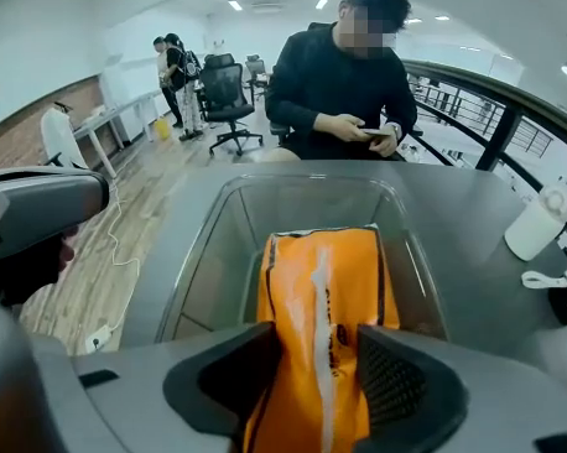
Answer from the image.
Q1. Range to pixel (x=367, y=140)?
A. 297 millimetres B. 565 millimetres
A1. B

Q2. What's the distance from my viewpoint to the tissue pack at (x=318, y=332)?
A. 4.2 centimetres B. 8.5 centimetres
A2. B

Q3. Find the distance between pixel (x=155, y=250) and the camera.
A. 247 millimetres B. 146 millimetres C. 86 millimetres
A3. A

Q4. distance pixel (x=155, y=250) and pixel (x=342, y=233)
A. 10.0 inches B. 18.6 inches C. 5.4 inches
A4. A

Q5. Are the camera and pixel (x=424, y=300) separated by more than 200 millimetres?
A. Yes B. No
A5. B

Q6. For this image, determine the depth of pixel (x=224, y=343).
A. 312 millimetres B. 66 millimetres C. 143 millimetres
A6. B

